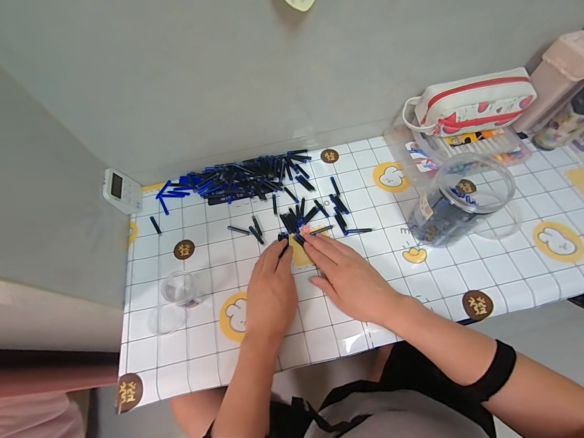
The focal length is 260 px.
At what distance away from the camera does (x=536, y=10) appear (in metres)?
0.464

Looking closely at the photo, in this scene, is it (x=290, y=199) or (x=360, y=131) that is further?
(x=360, y=131)

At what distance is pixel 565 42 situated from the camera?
468 millimetres

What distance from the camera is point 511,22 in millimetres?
470

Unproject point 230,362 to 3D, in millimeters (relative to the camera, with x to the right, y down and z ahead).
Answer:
(-98, 229, 423)

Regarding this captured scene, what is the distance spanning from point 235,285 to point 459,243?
0.423 meters

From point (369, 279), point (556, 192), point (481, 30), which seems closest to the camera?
point (369, 279)

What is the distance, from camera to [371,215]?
1.748 ft

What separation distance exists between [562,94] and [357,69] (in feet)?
1.370

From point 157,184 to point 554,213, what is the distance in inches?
32.38

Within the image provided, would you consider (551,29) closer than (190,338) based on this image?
No

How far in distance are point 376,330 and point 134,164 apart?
0.563 m

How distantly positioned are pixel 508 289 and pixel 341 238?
0.296 metres

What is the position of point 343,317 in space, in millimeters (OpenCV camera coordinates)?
(87, 164, 443)

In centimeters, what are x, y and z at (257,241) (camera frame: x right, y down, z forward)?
(-6.7, 4.5, 51.3)

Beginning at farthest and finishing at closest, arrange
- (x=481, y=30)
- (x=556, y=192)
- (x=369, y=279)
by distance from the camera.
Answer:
(x=556, y=192), (x=481, y=30), (x=369, y=279)

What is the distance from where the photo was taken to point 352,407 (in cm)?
44.0

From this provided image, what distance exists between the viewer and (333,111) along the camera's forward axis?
1.768ft

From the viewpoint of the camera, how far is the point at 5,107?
0.349 metres

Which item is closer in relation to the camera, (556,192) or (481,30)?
(481,30)

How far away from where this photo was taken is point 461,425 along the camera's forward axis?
16.49 inches

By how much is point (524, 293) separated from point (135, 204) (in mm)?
753

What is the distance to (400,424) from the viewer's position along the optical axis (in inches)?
14.06
